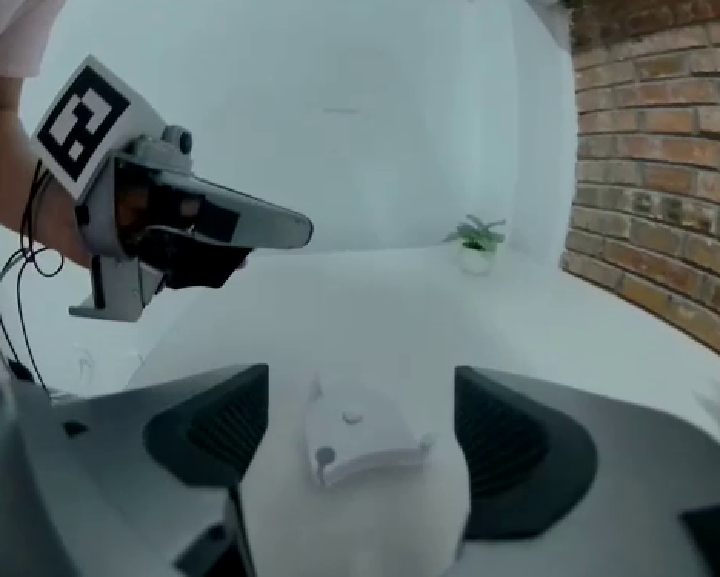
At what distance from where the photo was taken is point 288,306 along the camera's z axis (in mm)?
300

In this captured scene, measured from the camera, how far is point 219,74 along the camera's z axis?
0.338m

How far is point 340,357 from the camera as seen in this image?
22.0 centimetres

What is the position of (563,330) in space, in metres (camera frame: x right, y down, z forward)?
(0.230, 0.055, 0.218)

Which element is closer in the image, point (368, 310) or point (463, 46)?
point (368, 310)

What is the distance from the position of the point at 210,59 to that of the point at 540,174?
81.4 cm

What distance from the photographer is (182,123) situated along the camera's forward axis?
1.211ft

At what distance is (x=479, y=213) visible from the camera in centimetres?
55.5

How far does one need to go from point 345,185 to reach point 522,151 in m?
0.410

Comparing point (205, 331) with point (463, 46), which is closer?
point (205, 331)

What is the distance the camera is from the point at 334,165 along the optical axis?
479 mm

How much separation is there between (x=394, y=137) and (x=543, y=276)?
43.2 centimetres

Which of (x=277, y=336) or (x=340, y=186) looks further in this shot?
(x=340, y=186)

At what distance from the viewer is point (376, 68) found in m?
0.394

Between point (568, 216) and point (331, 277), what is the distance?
1.999ft

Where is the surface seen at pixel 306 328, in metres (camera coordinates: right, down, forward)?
(-0.060, 0.046, 0.261)

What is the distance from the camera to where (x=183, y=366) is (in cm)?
19.8

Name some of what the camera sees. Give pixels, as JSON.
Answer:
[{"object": "white tape measure", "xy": [362, 437]}]
